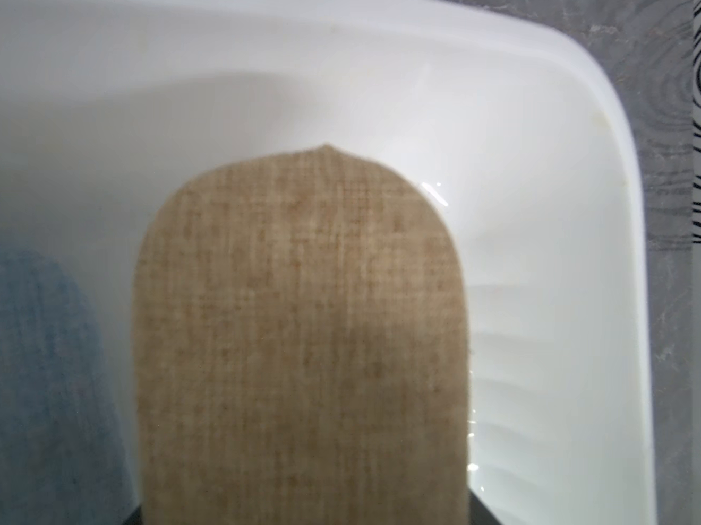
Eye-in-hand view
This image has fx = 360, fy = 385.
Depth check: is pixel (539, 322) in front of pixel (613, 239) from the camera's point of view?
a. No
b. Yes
a.
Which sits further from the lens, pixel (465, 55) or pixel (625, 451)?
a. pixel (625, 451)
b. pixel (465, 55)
a.
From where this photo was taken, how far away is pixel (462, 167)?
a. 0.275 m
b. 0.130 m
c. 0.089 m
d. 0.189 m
b.
